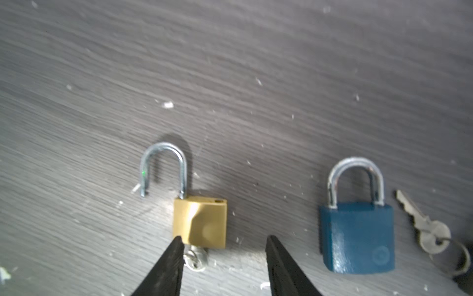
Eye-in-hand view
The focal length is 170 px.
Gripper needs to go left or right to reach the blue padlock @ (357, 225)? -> right
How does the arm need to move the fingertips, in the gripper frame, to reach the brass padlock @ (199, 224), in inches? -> 0.6 in left, then 0.1 in up, then 0.5 in forward
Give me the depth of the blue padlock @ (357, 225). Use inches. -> 3.7 in
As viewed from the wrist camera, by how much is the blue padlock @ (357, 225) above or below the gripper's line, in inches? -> 0.4 in up
